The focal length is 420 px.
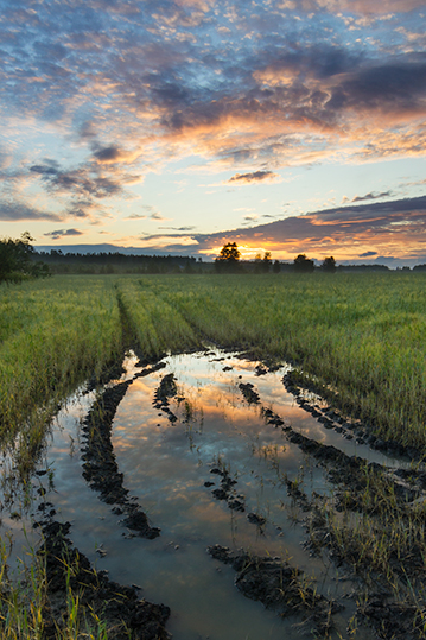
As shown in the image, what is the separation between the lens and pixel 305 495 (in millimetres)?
4954

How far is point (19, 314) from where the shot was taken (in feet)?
59.1

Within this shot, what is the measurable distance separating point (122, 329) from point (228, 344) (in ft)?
17.1

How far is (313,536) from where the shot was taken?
4.11m

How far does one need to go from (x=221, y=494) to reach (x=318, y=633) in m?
2.18

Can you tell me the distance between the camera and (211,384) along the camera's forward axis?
10.0 meters

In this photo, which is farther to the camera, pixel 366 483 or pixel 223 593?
pixel 366 483

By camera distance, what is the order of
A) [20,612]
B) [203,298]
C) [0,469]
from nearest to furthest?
[20,612] < [0,469] < [203,298]

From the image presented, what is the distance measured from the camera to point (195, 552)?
158 inches

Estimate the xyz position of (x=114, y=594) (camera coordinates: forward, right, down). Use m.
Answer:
(3.42, -0.83, 2.33)

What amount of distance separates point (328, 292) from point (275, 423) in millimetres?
24492

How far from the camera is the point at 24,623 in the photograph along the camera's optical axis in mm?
2876

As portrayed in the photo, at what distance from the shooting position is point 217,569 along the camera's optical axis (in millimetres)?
3774

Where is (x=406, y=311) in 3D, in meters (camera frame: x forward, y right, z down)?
(18.15, 8.39, -0.29)

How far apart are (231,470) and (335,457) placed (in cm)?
155

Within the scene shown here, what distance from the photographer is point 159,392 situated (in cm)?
939

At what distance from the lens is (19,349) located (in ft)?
38.0

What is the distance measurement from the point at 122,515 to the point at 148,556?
82cm

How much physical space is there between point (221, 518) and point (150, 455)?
201 centimetres

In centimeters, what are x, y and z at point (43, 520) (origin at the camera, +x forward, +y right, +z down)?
(461, -189, 226)

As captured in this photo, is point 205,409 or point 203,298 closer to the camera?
point 205,409

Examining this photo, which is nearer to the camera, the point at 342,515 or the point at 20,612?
the point at 20,612

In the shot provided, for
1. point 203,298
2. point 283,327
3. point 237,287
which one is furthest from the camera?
point 237,287
